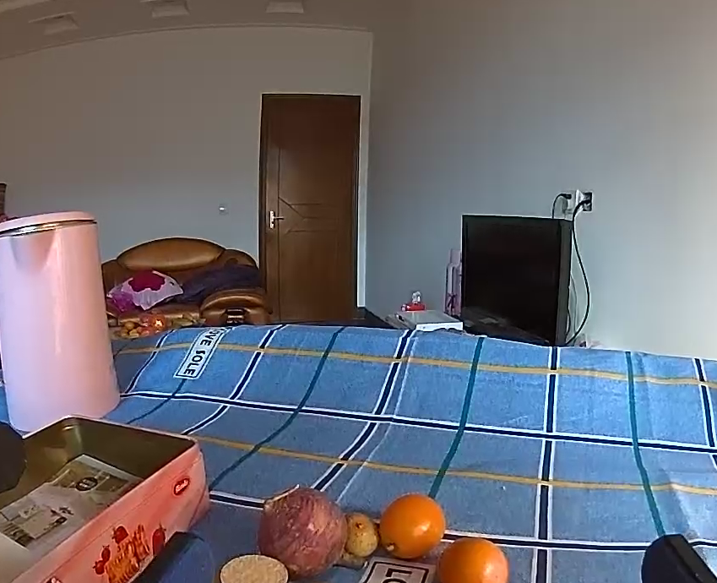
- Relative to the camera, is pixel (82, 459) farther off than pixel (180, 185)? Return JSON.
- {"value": false}
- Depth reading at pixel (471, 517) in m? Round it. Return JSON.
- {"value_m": 0.3}
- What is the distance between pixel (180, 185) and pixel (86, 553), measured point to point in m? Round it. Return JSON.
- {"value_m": 4.4}
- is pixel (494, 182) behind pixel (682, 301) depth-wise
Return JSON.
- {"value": true}
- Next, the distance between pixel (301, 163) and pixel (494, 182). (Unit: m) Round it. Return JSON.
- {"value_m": 2.5}
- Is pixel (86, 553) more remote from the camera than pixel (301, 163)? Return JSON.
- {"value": false}
